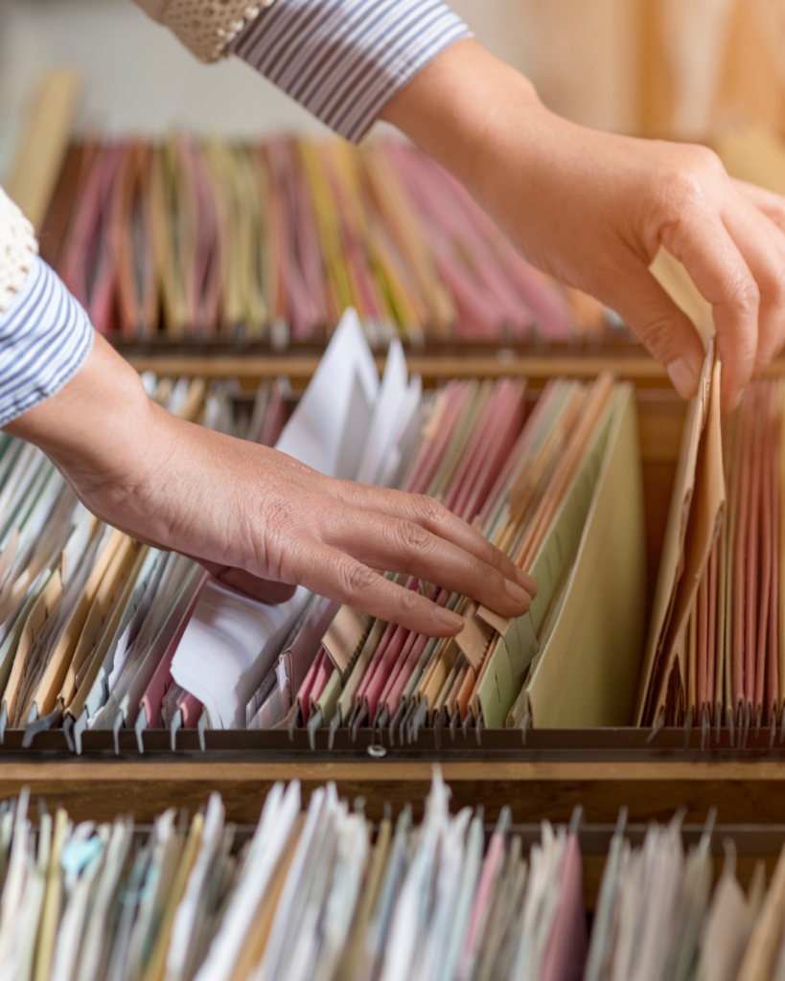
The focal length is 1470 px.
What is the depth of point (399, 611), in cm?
62.7
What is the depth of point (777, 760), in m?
0.598
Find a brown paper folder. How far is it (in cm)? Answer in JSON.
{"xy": [686, 545], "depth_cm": 63.6}
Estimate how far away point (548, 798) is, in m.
0.597
